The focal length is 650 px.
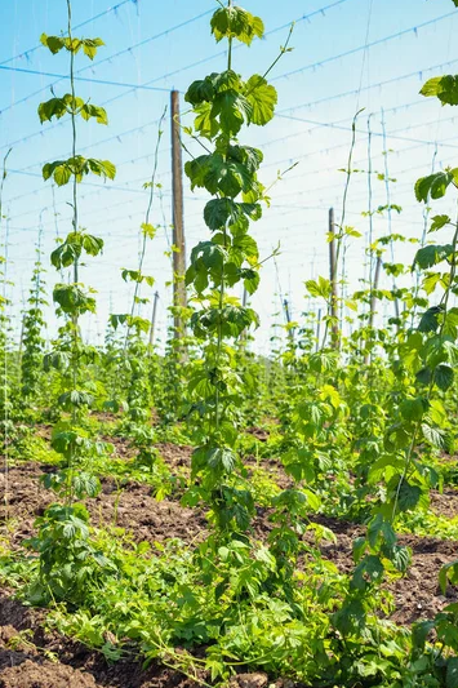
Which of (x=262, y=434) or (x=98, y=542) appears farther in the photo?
(x=262, y=434)

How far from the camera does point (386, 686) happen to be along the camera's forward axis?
247 cm

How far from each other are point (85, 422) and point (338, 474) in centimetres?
310

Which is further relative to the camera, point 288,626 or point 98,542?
point 98,542

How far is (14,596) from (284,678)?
5.15ft

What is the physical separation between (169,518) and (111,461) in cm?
190

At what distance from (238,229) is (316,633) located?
5.81 feet

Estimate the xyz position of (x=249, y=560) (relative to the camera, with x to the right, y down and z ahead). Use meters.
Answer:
(0.09, 0.96, 2.86)

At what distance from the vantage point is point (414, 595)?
144 inches

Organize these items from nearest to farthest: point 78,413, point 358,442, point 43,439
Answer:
1. point 78,413
2. point 358,442
3. point 43,439

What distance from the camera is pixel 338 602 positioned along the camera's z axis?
120 inches

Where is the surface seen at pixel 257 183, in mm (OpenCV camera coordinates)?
(134, -757, 3066)

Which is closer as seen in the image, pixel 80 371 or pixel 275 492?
pixel 80 371

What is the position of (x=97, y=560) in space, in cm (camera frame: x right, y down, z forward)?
(-69, 114, 337)

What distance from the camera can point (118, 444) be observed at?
8169 mm

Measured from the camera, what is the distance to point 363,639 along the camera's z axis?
2.58m

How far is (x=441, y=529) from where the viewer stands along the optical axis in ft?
16.4

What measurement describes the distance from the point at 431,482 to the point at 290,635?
88cm

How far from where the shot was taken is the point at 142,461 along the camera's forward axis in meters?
6.63

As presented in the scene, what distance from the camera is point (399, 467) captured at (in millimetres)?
2620

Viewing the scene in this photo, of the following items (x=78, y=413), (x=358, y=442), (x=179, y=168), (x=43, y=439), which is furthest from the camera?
(x=179, y=168)

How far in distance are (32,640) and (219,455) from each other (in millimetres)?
1315

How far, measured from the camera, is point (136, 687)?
276 centimetres
